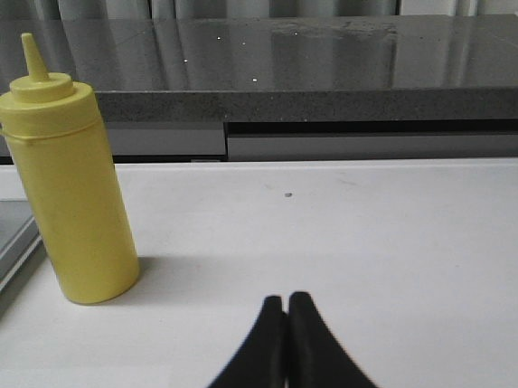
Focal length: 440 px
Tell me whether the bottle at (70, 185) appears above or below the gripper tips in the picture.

Above.

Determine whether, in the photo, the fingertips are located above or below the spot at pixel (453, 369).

Above.

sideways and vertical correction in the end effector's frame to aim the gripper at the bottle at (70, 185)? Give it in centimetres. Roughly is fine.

Left by 15 centimetres, down by 2 centimetres.

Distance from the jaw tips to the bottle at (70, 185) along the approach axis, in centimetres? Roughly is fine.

~19 centimetres.

